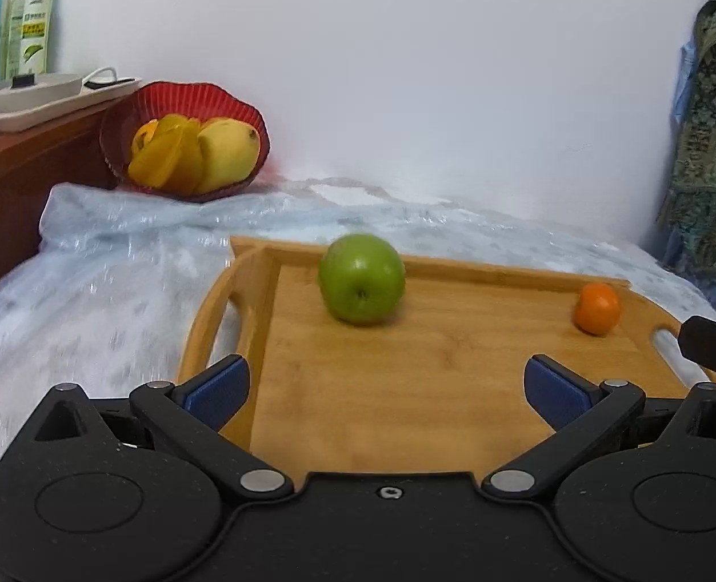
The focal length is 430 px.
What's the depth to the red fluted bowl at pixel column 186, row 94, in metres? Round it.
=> 0.51 metres.
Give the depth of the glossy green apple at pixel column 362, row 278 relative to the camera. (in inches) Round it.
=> 10 inches.
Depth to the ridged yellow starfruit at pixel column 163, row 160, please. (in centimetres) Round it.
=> 39 centimetres.
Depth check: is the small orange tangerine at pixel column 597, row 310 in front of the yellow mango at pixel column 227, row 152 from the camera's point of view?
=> Yes.
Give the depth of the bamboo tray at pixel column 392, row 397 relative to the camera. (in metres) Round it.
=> 0.24 metres.
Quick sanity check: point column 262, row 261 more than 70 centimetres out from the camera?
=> No.
